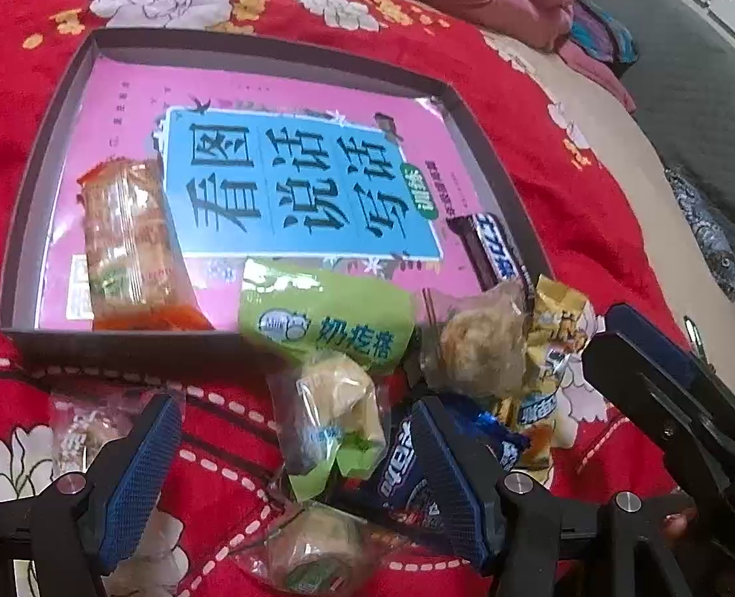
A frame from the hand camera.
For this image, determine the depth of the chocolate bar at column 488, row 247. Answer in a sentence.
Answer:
It's roughly 25.5 centimeters from the lens.
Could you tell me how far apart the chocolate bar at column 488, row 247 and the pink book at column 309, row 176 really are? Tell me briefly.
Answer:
Estimated: 12.3 centimeters.
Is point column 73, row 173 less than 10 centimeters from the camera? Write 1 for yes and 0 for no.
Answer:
0
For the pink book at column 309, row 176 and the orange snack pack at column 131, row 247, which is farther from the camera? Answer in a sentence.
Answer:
It's the pink book.
